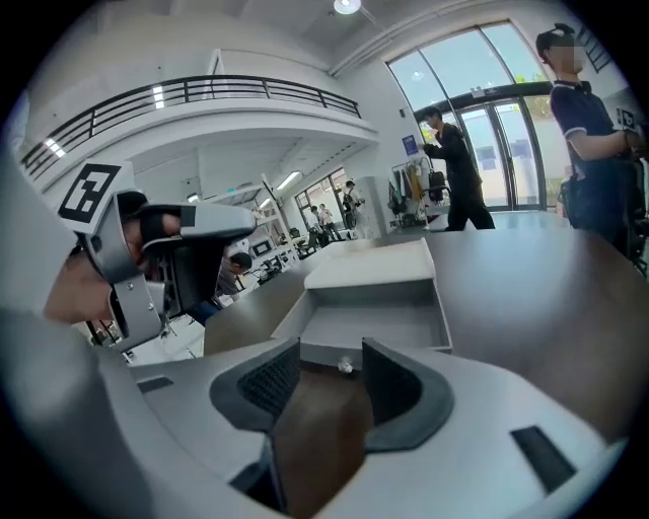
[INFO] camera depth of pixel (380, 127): 3.13 m.
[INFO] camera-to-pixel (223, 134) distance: 1.33 m.
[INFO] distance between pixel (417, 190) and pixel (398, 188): 0.50 m.
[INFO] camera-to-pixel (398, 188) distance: 3.35 m.
